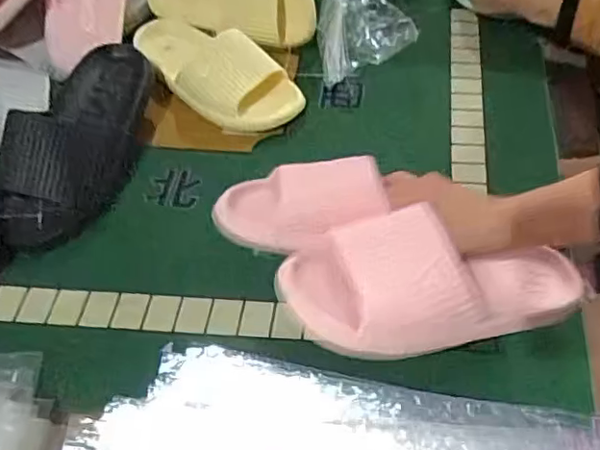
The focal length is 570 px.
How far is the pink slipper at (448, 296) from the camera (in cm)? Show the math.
Opposite edges: (295, 320), (566, 257)
Physical span parallel to the image plane ≈ 22.1 cm
Span in pixels = sqrt((566 - 295)^2 + (320 - 257)^2) = 278 px
Depth = focal length * physical span / span in pixels = 570 * 22.1 / 278 = 45.3 cm
